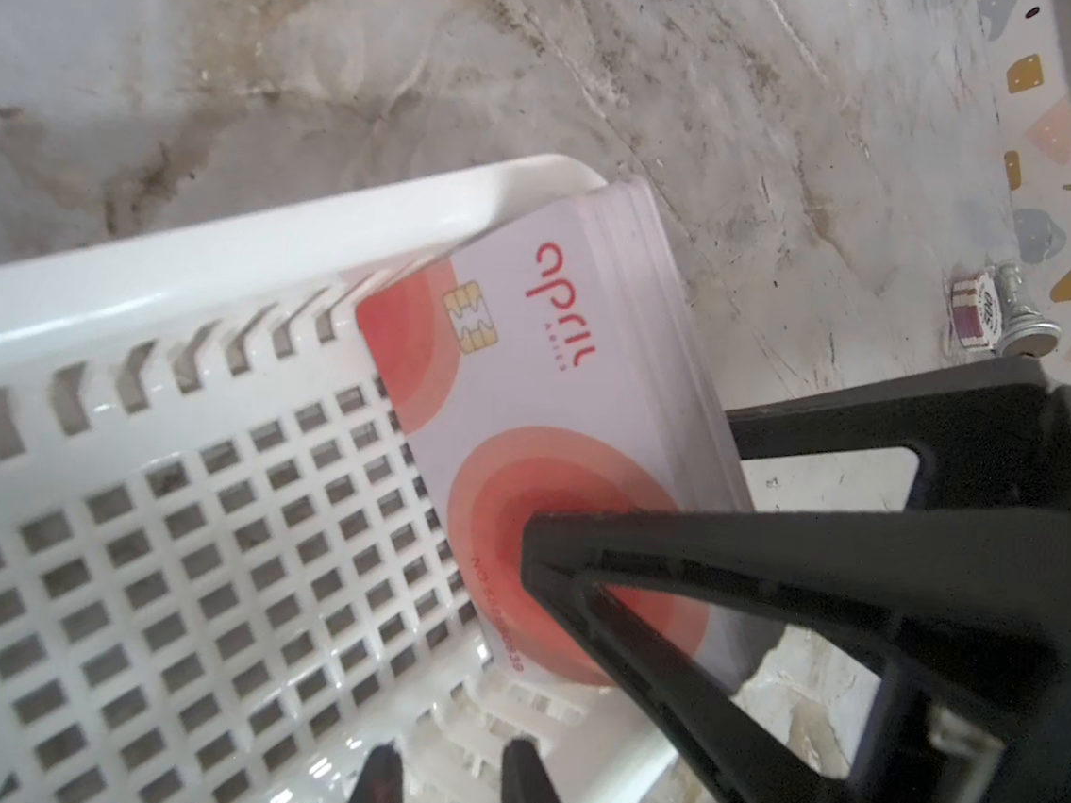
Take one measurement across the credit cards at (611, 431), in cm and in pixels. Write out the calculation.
Actual span ~ 5.9 cm
Opposite edges: (434, 505), (714, 389)
Apparent span = sqrt((714 - 434)**2 + (505 - 389)**2) = 303 px
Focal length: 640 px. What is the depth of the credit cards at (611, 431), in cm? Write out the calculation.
Distance = focal length * actual span / apparent span = 640 * 5.9 / 303 = 12.5 cm
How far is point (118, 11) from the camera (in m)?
0.116
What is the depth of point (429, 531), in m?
0.139
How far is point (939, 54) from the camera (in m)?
0.363
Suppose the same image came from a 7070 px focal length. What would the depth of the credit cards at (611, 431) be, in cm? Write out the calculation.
Distance = focal length * actual span / apparent span = 7070 * 5.9 / 303 = 137.7 cm
